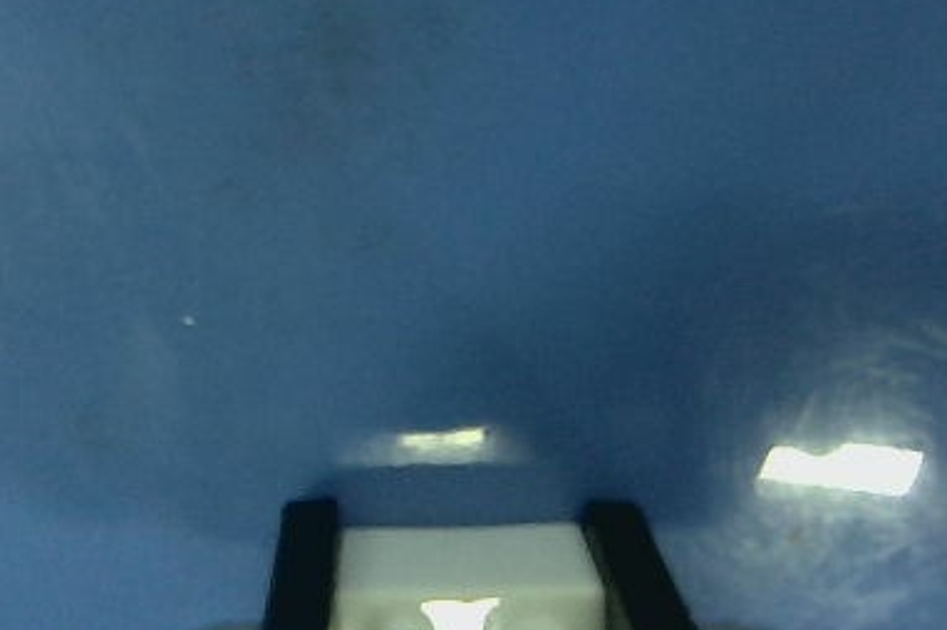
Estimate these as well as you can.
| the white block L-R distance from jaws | left: 0.2 cm |
